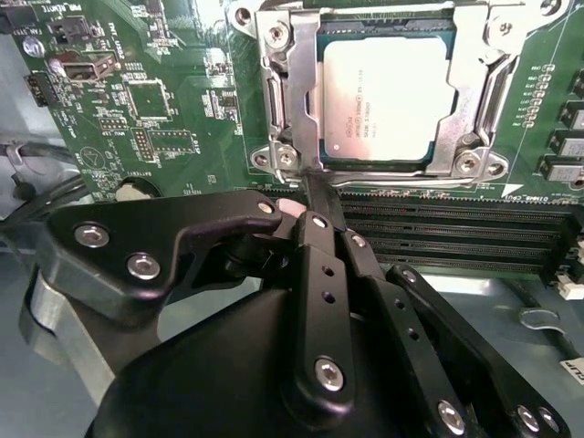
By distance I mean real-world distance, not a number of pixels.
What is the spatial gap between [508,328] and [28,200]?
0.894 ft

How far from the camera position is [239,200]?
110mm

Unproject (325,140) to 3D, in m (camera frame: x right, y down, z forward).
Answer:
(0.013, -0.030, 0.140)

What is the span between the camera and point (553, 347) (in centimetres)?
15.5

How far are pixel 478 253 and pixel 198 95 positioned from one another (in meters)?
0.144

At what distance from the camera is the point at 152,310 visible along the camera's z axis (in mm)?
69

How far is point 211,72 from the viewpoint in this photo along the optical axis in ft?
0.454

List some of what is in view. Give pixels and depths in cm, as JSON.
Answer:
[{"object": "motherboard", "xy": [165, 100], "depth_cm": 14.9}]

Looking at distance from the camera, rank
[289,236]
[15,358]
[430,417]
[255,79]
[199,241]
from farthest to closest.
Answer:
[15,358] > [255,79] > [289,236] > [199,241] > [430,417]

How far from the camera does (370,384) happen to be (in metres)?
0.073

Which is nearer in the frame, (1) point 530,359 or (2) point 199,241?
(2) point 199,241

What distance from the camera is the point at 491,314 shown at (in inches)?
6.68

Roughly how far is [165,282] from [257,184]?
0.103 m

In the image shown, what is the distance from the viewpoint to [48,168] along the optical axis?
8.24 inches

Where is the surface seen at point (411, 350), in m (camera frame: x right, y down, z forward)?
(0.026, 0.029, 0.078)

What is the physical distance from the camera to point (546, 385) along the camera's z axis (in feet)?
0.469

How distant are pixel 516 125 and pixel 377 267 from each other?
0.076 m
